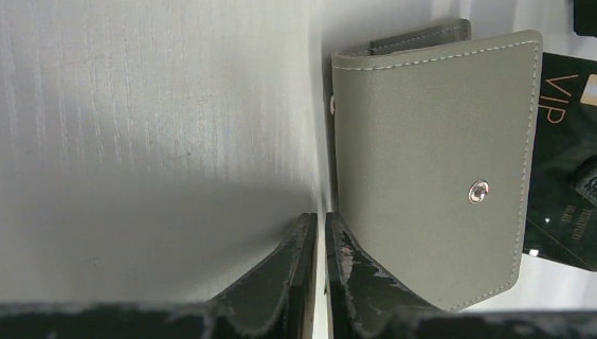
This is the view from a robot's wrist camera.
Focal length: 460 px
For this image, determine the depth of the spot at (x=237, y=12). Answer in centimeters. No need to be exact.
11 centimeters.

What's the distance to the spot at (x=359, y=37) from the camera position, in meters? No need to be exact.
0.14 meters.

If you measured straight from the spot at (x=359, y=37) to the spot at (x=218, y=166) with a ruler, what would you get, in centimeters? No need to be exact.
6 centimeters.

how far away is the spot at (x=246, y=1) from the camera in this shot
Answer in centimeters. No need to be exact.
12 centimeters.

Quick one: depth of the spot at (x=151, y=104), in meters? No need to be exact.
0.11 meters.

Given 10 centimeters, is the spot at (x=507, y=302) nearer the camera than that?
No.

